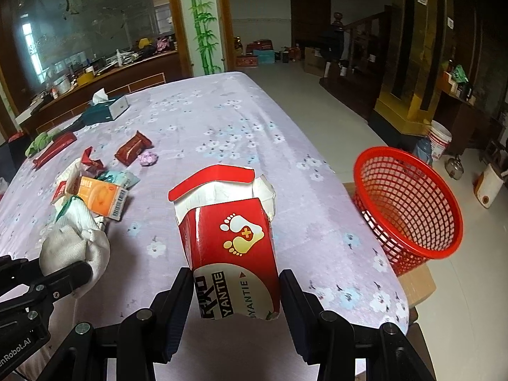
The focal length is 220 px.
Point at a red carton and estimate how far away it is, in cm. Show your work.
Pixel: (225, 210)
Opposite edges: (220, 164), (227, 316)
Span in pixels = √((227 - 220)² + (316 - 164)²) = 152 px
Physical span ≈ 9.0 cm
Depth = focal length · physical span / span in pixels = 220 · 9.0 / 152 = 13.0 cm
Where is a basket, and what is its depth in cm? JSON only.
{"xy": [411, 210], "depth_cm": 31.2}
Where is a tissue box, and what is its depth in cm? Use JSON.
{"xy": [104, 112], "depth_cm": 50.2}
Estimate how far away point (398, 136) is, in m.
1.42
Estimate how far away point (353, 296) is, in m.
0.18
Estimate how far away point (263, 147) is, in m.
0.35
